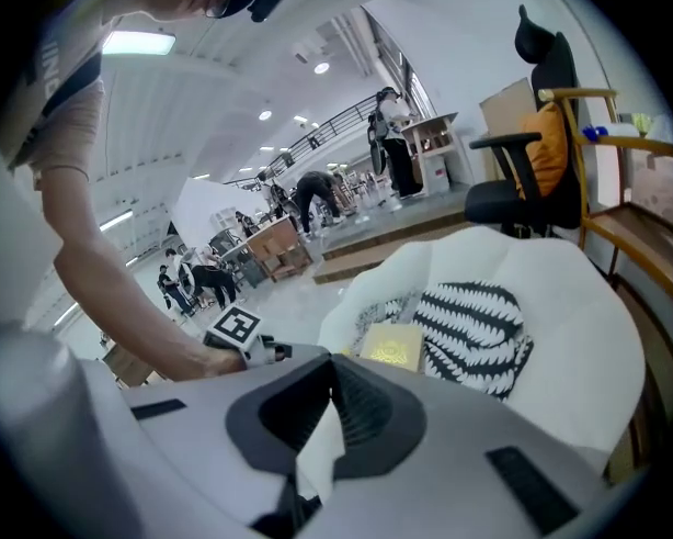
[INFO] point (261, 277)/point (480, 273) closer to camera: Point (480, 273)
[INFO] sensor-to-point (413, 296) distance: 0.52 m
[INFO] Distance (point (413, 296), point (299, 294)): 1.36 m
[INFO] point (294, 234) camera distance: 2.21 m
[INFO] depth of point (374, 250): 1.56 m
